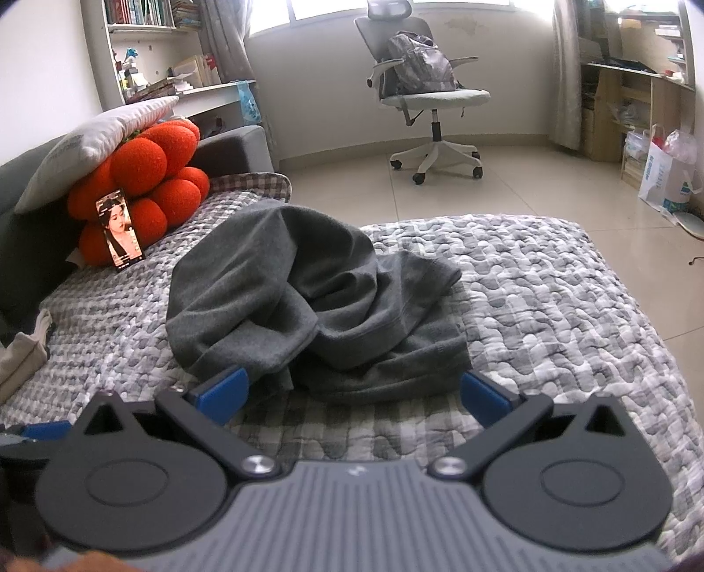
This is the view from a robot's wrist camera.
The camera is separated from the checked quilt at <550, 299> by 10.6 in.
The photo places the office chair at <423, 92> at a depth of 57.4 in.
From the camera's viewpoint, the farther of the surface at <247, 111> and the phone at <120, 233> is the surface at <247, 111>.
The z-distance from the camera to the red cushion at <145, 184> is 22.5 in.
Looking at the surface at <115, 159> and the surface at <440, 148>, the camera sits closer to the surface at <115, 159>.
